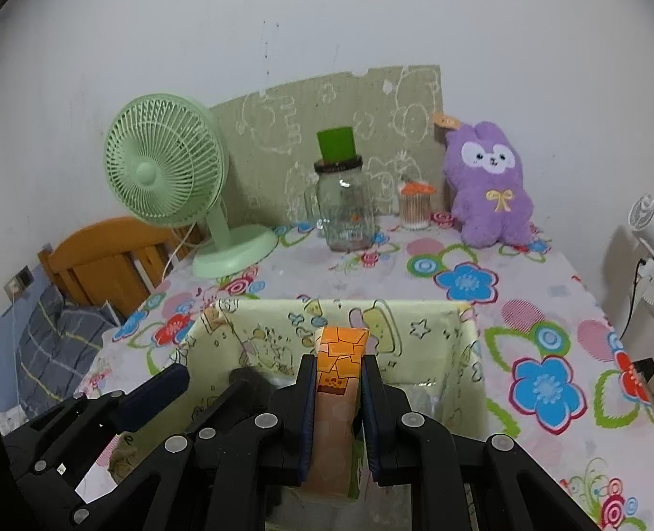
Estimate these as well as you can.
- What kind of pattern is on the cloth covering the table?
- Floral
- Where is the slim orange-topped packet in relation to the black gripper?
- The packet is between the two jaws of the gripper.
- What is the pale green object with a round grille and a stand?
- It is an electric fan.
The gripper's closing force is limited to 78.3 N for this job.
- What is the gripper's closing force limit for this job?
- 78.3 N
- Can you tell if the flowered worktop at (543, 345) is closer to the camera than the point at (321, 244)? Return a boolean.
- true
